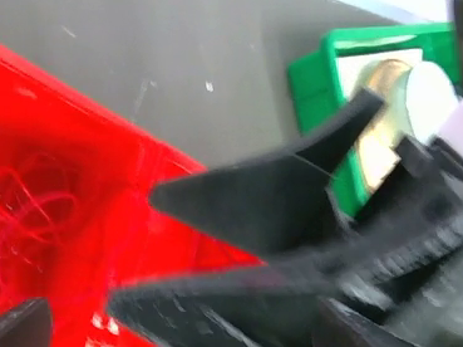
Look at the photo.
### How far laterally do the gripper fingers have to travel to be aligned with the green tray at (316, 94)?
Right: 135 millimetres

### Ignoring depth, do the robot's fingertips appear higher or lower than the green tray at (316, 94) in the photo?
Lower

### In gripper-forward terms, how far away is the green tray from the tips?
About 343 millimetres

